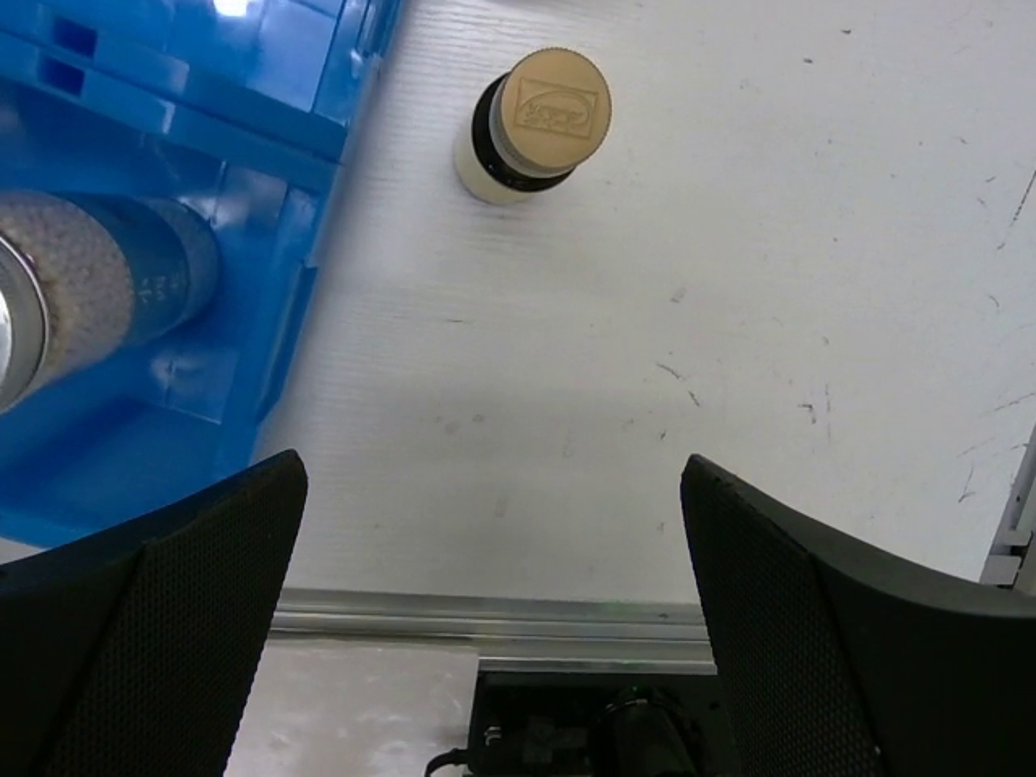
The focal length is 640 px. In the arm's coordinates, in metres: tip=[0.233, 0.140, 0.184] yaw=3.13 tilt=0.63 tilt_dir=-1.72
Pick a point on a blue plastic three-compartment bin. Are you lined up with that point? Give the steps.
Blue plastic three-compartment bin: at (220, 106)
Going straight down, the gripper lands at: (471, 338)
Offset right in the picture ≈ -0.078 m
Offset up in the picture ≈ 0.090 m
Picture right, in the arm's axes = (cos(yaw), sin(yaw)) = (cos(3.13), sin(3.13)) = (-1.000, 0.012)
Picture up, in the arm's axes = (-sin(yaw), cos(yaw)) = (-0.012, -1.000)
Move = offset right × picture right + offset up × picture up = -0.078 × (-1.000, 0.012) + 0.090 × (-0.012, -1.000) = (0.077, -0.091) m
Target = tip + move = (0.233, 0.140) + (0.077, -0.091) = (0.310, 0.049) m
Length of the move = √(0.077² + (-0.091)²) = 0.119 m
Lined up (within 0.02 m)? 0.119 ≥ 0.02, so no
